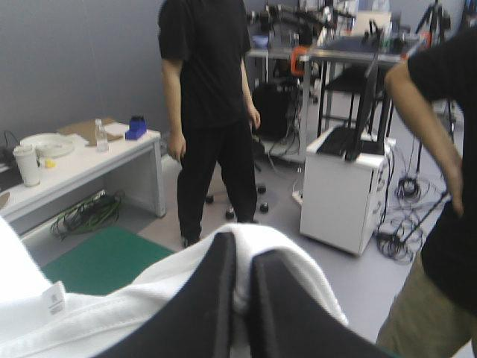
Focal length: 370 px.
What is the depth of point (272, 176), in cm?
328.4
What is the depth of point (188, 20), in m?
1.55
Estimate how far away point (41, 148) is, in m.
2.02
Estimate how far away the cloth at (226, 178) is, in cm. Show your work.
True size ≈ 45.6 cm
Edges: (177, 184), (254, 175)
Size in pixels = √((254 - 177)² + (184 - 175)²) = 78 px
Depth = focal length · true size / size in pixels = 370 · 45.6 / 78 = 216.3 cm
